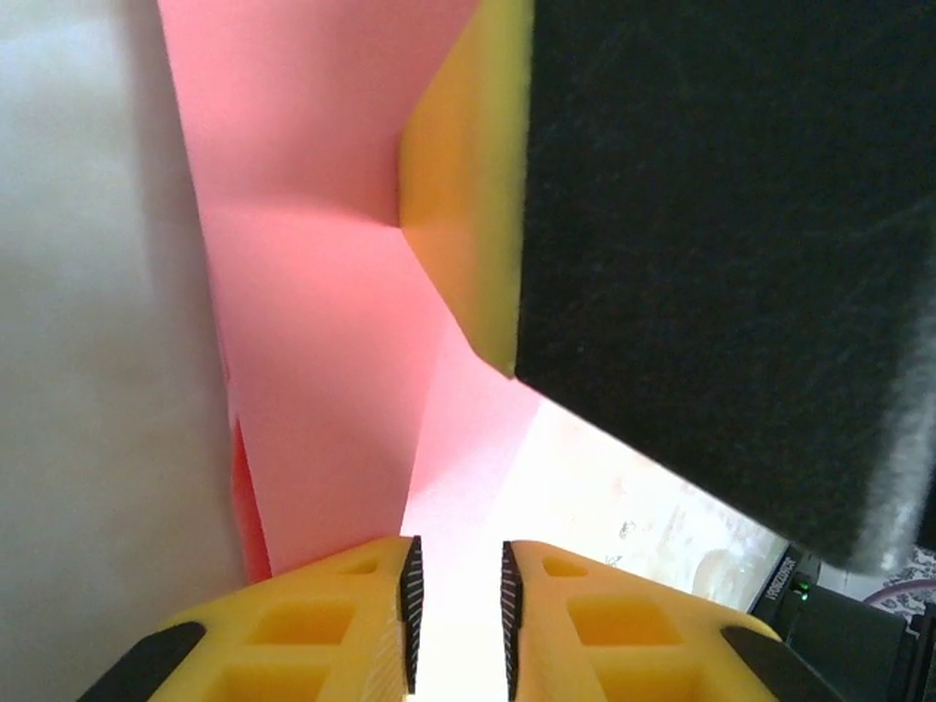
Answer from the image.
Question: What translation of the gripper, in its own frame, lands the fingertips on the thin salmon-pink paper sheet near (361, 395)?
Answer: left 0.7 inches, up 1.0 inches, forward 0.5 inches

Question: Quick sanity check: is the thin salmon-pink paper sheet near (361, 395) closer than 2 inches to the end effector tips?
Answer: yes

